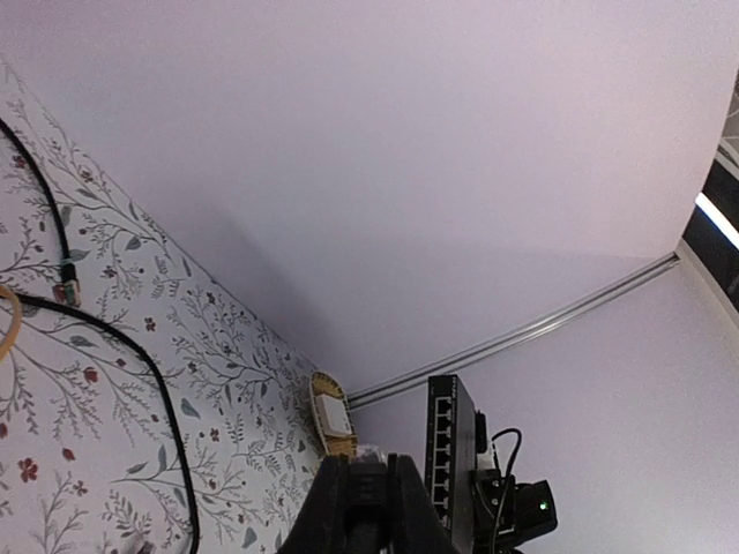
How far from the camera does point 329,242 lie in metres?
0.545

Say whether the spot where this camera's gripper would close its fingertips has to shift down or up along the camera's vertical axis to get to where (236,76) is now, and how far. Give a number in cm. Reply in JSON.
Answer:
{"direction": "up", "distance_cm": 24.5}

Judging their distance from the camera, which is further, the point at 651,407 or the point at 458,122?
the point at 651,407

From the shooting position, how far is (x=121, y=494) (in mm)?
239

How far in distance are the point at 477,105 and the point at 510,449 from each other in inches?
27.42

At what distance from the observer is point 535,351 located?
0.871 meters

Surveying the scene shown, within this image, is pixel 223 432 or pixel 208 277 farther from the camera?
pixel 208 277

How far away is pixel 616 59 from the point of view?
0.394 metres

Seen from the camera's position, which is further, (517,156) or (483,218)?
(483,218)

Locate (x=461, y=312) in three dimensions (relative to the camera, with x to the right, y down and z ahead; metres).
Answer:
(0.190, 0.080, 0.767)

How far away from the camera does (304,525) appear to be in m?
0.060

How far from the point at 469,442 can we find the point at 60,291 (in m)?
0.390

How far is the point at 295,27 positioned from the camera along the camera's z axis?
31.8cm

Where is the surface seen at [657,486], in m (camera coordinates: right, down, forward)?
(0.616, 0.453, 0.587)

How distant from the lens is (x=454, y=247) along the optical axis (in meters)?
0.612

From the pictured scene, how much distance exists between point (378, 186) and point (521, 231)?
278 millimetres

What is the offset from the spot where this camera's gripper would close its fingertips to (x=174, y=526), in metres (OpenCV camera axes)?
(-0.170, 0.175, 0.178)

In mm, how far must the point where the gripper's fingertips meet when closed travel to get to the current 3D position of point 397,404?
871

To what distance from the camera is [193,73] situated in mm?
327

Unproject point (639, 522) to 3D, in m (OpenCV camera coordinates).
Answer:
(0.564, 0.517, 0.562)

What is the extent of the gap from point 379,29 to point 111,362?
15.86 inches

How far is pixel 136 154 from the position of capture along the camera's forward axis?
37.2 cm

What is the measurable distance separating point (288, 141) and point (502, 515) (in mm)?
472

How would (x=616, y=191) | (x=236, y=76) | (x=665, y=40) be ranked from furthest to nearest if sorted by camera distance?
1. (x=616, y=191)
2. (x=665, y=40)
3. (x=236, y=76)

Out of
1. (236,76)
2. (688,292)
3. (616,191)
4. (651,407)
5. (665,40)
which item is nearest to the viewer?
(236,76)

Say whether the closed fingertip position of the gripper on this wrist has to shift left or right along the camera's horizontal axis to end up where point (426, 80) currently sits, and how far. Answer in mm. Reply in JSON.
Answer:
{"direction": "right", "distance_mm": 66}

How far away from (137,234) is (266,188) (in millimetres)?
164
